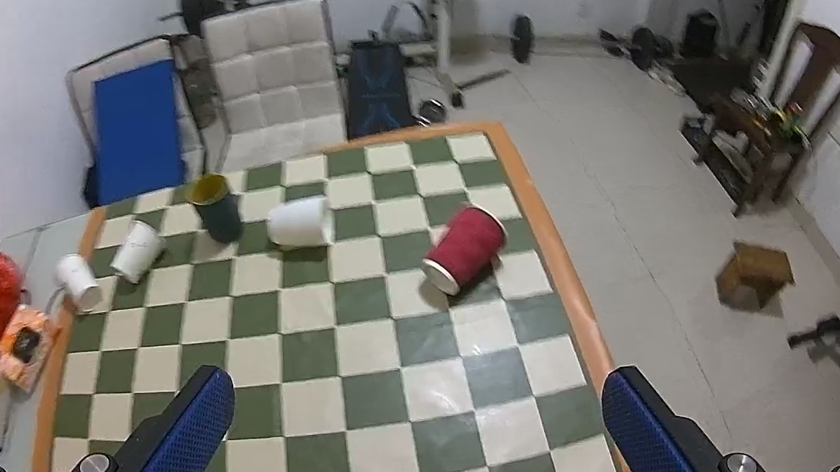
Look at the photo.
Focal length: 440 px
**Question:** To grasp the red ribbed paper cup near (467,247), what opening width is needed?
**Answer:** 7.4 cm

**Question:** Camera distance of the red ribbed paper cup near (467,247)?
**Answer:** 60.8 cm

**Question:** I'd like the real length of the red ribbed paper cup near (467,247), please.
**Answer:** 12.7 cm

